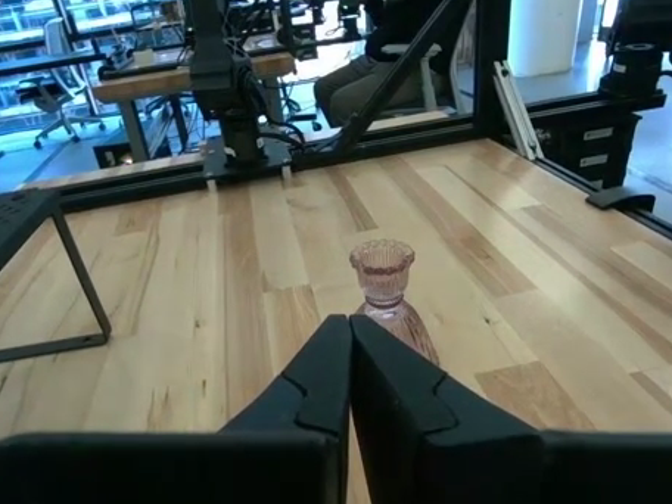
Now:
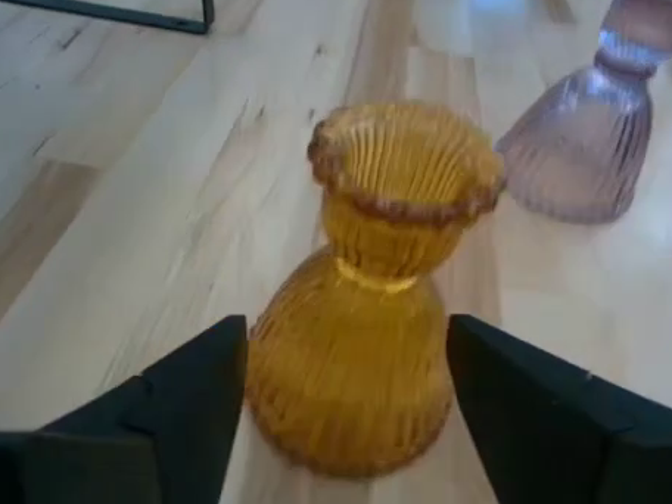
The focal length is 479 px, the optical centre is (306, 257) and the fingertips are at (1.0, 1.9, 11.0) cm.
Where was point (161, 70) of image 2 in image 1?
[81, 385]
